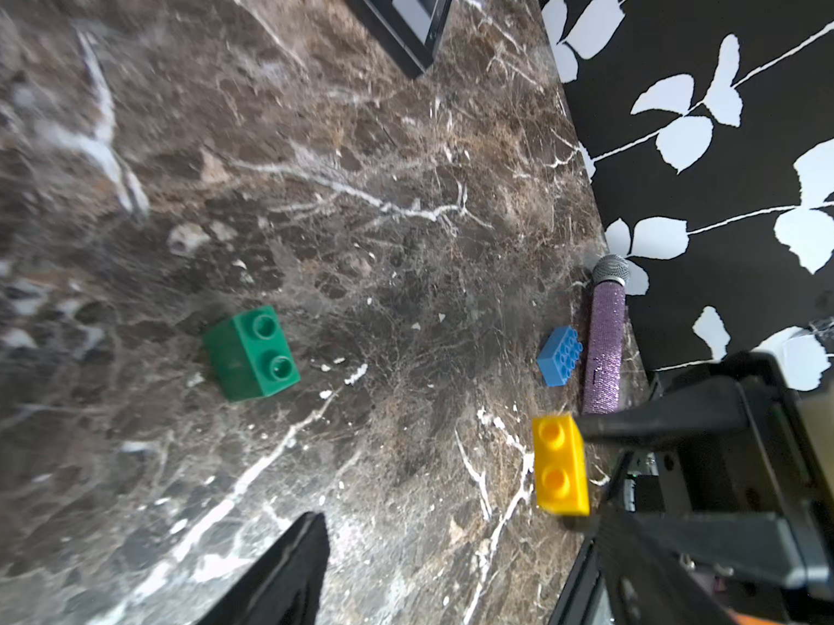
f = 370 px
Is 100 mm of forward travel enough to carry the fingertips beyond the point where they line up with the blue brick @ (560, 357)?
nope
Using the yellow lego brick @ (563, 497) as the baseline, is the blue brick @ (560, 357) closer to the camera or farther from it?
farther
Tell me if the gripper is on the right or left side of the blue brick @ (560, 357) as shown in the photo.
left
